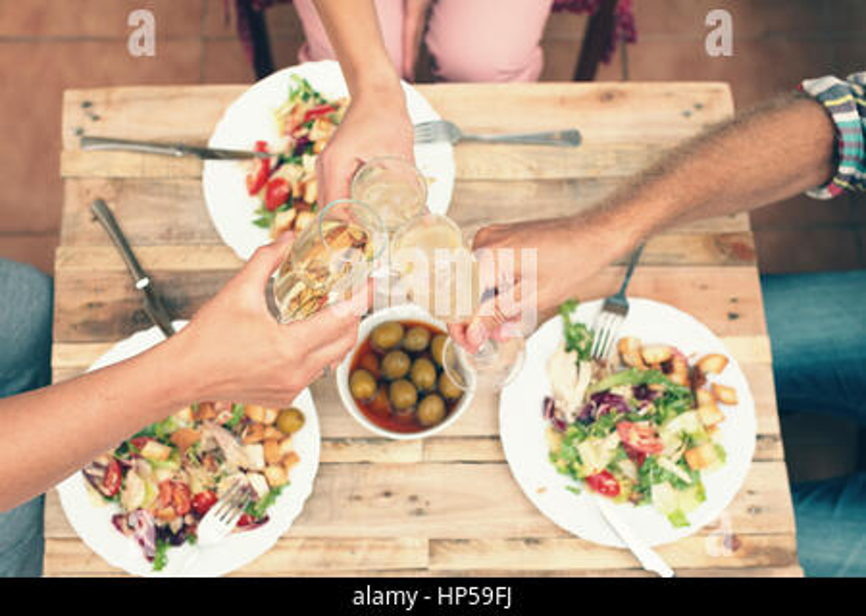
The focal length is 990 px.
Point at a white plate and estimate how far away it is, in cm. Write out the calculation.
Position in the image: (216, 555)
Opposite edges: (66, 516), (312, 482)
Span in pixels = √((312 − 66)² + (516 − 482)²) = 248 px
Real span ≈ 23.8 cm
Distance from the camera = focal length × real span ÷ span in pixels = 990 × 23.8 ÷ 248 = 95.0 cm
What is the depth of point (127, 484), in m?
0.95
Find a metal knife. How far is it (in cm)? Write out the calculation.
Position in the image: (164, 149)
Opposite edges: (81, 141), (268, 156)
Span in pixels = √((268 − 81)² + (156 − 141)²) = 188 px
Real span ≈ 19.8 cm
Distance from the camera = focal length × real span ÷ span in pixels = 990 × 19.8 ÷ 188 = 104.3 cm
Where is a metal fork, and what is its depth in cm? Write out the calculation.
Position in the image: (518, 139)
Opposite edges: (416, 131), (580, 141)
Span in pixels = √((580 − 416)² + (141 − 131)²) = 164 px
Real span ≈ 17.1 cm
Distance from the camera = focal length × real span ÷ span in pixels = 990 × 17.1 ÷ 164 = 103.2 cm
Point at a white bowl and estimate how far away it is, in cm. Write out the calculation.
Position in the image: (347, 362)
Opposite edges: (380, 310), (407, 439)
Span in pixels = √((407 − 380)² + (439 − 310)²) = 132 px
Real span ≈ 13.2 cm
Distance from the camera = focal length × real span ÷ span in pixels = 990 × 13.2 ÷ 132 = 99.0 cm
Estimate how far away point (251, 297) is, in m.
0.89
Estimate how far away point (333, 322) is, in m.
0.90
